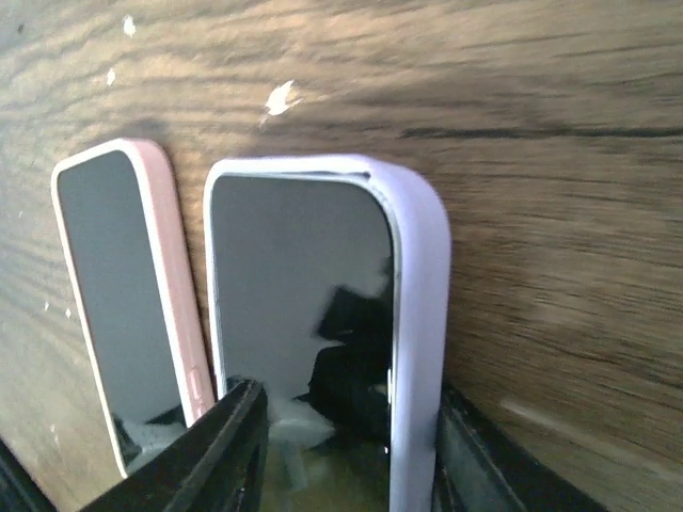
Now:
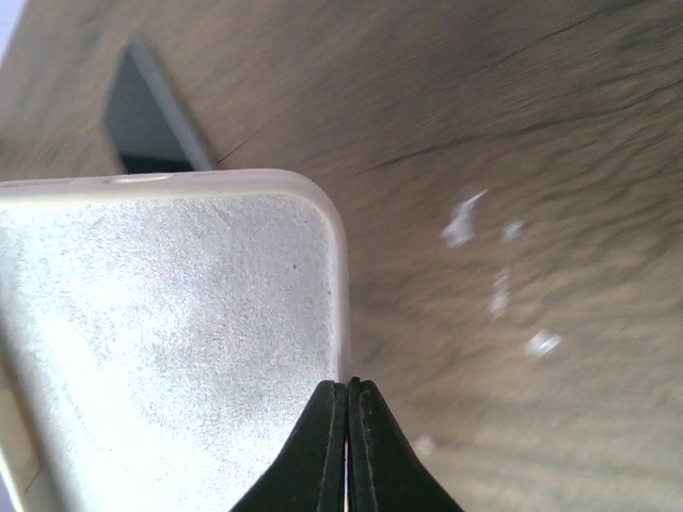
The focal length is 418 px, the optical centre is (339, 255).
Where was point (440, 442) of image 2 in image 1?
[139, 18]
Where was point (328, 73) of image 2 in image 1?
out of view
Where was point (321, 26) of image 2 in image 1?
out of view
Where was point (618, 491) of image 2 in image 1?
[253, 24]
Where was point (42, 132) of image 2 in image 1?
out of view
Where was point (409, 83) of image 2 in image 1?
out of view
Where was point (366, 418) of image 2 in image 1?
on the gripper
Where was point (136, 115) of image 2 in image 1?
out of view
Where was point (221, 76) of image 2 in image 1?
out of view
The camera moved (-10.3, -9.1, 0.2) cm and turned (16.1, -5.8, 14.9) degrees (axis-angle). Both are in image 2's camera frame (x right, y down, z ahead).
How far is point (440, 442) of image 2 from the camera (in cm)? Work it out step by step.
In image 1: (139, 18)
Lens distortion: small
Without the rotation = (139, 18) rotated by (-16.1, 5.8, -14.9) degrees = (171, 205)
Shift in x = 171 - 440 = -269 px
Pixels from centre = 171 - 339 = -168 px
Depth = (focal length · move right - pixels from centre · move ahead) / shift = (418 · (-10.3) - (-168) · 0.2) / (-269) = (-4305.4 - (-33.6)) / (-269) = -4271.8 / (-269) = 15.9 cm
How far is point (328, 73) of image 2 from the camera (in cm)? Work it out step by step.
In image 1: out of view, so can't triangulate
Depth by eye ≈ 16.6 cm
